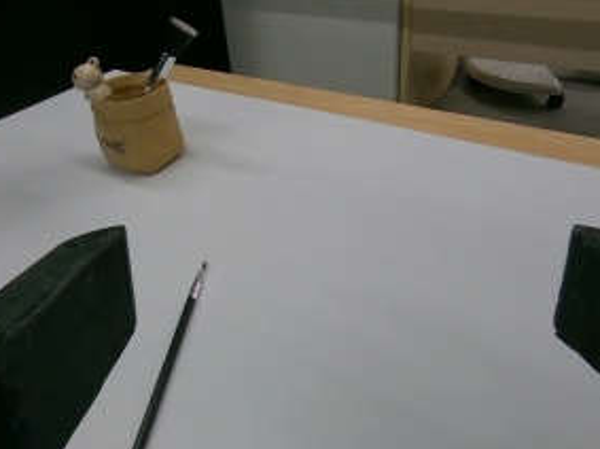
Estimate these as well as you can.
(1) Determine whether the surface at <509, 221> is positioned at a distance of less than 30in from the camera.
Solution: Yes
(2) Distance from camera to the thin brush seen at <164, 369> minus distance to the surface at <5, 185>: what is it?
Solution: Around -7.5in
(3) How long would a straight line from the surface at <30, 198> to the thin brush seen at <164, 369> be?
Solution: Around 10.5in
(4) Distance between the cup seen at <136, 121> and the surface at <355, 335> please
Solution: Around 10.9in
